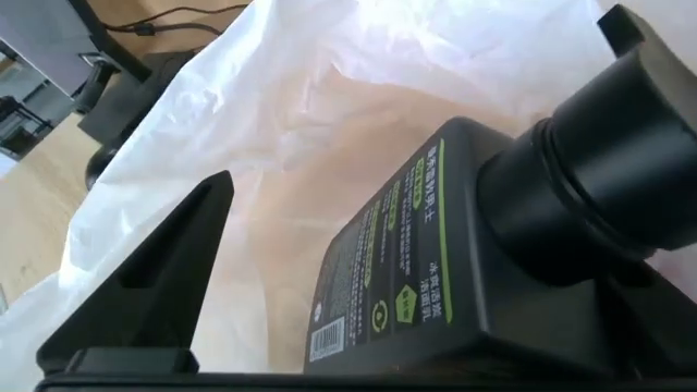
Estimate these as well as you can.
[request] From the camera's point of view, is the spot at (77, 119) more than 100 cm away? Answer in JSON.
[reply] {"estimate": false}
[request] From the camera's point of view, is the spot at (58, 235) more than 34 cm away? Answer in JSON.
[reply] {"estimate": true}
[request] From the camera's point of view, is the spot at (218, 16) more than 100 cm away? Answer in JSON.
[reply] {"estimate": false}
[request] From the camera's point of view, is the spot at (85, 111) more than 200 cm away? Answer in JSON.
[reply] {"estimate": false}
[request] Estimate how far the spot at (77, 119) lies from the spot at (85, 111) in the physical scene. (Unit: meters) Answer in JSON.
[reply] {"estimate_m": 0.034}
